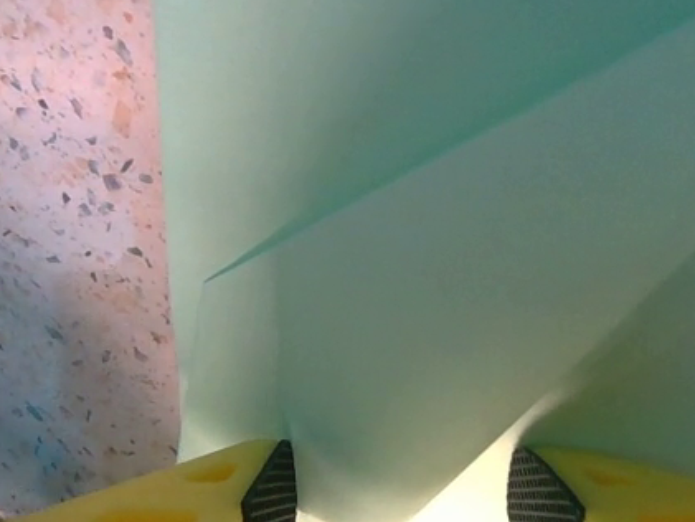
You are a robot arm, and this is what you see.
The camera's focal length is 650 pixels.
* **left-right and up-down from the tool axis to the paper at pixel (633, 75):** right: 2.2 cm, up: 5.8 cm
